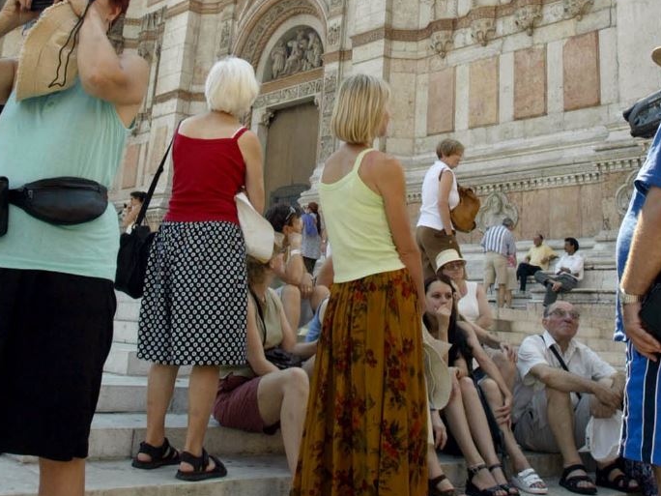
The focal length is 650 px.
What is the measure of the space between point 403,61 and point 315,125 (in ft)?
9.47

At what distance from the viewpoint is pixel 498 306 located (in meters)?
8.54

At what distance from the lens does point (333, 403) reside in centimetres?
245

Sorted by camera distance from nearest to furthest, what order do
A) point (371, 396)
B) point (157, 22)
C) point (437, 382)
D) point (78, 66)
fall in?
point (78, 66) → point (371, 396) → point (437, 382) → point (157, 22)

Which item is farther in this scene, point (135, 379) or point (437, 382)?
point (135, 379)

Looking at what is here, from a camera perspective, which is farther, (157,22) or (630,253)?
(157,22)

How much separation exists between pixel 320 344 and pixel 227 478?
0.90 meters

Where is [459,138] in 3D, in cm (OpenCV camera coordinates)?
(227, -192, 1124)

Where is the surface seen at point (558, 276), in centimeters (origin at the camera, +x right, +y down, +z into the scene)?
(289, 36, 812)

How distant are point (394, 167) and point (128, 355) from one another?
2.92 metres

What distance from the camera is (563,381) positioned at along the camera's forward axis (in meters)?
4.02

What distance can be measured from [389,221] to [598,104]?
823cm

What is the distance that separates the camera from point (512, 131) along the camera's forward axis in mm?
10491

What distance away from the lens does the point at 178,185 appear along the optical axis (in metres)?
3.13

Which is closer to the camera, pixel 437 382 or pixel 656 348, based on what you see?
pixel 656 348

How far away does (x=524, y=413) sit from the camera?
14.5ft

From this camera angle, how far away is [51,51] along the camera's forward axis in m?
1.87

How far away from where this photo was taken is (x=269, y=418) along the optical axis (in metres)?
3.31

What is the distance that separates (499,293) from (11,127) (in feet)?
25.0

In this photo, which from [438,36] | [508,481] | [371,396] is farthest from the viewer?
[438,36]

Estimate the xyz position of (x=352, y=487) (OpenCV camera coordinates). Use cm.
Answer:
(8, 88, 239)

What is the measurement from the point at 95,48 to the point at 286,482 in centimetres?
217

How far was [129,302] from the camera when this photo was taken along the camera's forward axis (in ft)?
23.9
